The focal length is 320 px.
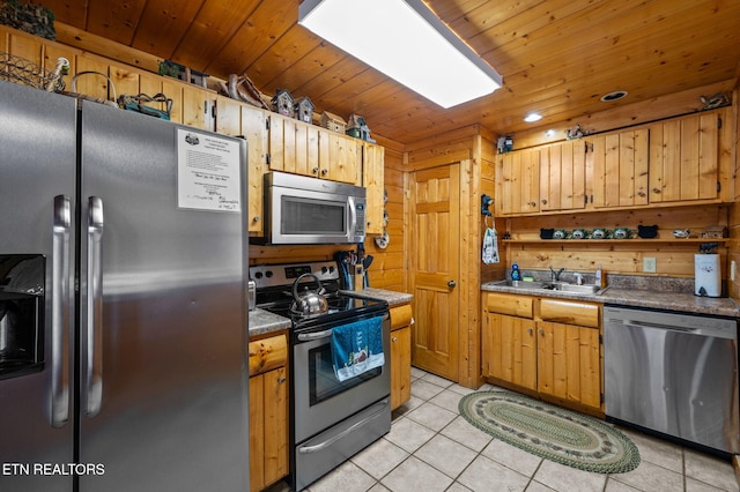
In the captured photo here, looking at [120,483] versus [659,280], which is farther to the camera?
[659,280]

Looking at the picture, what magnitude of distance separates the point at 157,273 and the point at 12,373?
0.43 metres

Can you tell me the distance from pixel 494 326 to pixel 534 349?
38cm

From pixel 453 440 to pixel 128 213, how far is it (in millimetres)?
2308

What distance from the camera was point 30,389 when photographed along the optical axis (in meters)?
0.90

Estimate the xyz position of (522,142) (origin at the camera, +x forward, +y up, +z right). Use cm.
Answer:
(320, 104, 153)

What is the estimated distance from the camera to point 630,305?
2.28 m

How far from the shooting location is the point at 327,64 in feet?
6.47

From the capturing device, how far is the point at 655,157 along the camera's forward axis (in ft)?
8.11

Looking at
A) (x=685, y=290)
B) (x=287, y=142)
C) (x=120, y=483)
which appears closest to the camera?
(x=120, y=483)

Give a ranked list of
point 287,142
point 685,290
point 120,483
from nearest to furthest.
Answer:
point 120,483 → point 287,142 → point 685,290

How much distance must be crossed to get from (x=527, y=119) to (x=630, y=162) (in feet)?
2.89

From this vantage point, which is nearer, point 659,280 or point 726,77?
point 726,77

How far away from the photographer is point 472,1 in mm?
1478

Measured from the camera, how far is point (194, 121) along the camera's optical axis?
1.72 meters

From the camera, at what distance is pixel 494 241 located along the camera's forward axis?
9.87ft

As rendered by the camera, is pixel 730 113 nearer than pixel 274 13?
No

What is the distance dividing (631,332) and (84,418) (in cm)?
303

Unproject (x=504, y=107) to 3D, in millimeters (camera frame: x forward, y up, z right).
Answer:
(2629, 1142, 1113)

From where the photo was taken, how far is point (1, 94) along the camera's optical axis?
87cm

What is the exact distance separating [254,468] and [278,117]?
2.01 m

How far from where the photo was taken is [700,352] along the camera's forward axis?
2.02 m

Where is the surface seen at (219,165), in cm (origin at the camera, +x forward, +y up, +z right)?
(131, 33, -62)
